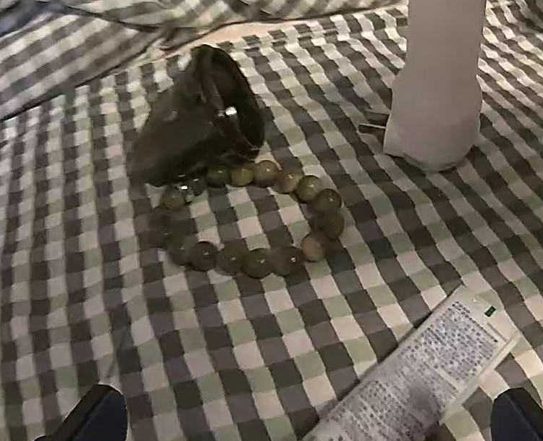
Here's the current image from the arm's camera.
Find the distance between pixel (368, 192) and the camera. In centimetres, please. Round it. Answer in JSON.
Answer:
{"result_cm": 20}
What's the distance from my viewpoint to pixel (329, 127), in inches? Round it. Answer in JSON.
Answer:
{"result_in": 9}
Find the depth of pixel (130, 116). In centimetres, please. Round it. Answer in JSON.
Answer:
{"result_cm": 26}
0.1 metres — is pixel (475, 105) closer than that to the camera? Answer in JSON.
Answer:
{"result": false}
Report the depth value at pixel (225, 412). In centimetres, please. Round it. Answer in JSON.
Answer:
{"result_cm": 14}
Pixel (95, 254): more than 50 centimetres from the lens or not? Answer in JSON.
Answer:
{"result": false}
